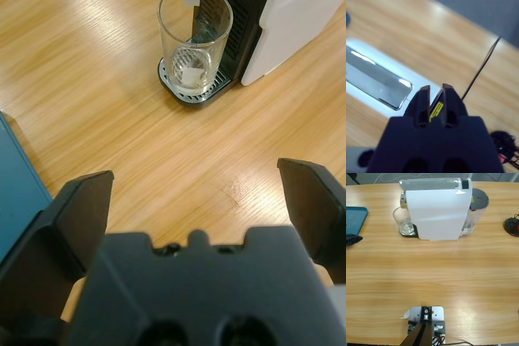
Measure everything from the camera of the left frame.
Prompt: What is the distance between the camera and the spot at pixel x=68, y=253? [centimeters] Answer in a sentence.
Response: The range from the camera to the spot at pixel x=68, y=253 is 8.2 cm.

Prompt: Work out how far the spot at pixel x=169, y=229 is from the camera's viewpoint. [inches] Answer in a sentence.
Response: The range from the camera to the spot at pixel x=169, y=229 is 10.5 in.

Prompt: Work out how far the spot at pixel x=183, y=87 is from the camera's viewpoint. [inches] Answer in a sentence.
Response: Looking through the camera, the spot at pixel x=183, y=87 is about 10.8 in away.

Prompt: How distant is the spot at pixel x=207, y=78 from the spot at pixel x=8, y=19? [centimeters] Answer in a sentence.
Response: Taking depth into account, the spot at pixel x=8, y=19 and the spot at pixel x=207, y=78 are 31.9 cm apart.

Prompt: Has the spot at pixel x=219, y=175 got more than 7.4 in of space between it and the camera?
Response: Yes.

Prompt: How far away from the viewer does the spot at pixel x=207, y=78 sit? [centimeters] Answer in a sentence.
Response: The estimated depth of the spot at pixel x=207, y=78 from the camera is 26.0 cm.

